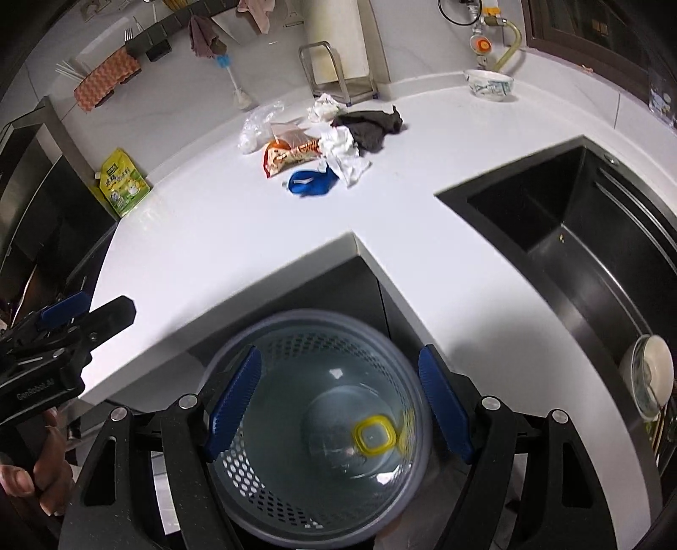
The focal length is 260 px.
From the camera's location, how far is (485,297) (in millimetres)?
147

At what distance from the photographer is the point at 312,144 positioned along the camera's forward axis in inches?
12.51

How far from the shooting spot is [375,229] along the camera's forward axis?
8.14 inches

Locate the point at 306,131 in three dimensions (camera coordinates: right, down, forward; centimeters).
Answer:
(-6.2, -28.5, 41.1)

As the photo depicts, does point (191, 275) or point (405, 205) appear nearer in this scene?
point (405, 205)

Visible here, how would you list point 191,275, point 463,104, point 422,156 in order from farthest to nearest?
point 463,104 > point 422,156 > point 191,275

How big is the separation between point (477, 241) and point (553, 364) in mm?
105

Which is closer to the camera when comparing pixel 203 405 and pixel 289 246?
pixel 203 405

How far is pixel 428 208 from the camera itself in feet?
0.679

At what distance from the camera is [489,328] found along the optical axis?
0.135 metres

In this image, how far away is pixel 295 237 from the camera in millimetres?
227

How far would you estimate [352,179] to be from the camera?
0.859 feet

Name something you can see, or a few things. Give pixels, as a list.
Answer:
- bowl (652,376)

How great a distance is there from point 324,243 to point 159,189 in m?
0.573

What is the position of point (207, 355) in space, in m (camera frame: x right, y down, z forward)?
(-0.158, 0.081, 0.275)

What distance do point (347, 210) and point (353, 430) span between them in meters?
0.331

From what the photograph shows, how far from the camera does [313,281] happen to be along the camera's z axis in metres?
0.272

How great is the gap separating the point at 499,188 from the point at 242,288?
0.258m
